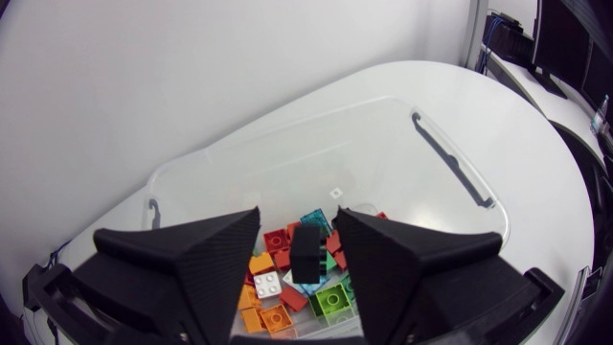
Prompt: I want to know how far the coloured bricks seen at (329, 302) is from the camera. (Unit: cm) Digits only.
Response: 21.0

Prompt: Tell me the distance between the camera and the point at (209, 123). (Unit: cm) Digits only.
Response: 45.1

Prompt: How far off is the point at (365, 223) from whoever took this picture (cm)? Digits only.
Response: 7.4

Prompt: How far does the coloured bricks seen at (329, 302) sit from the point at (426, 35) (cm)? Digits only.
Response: 102.4

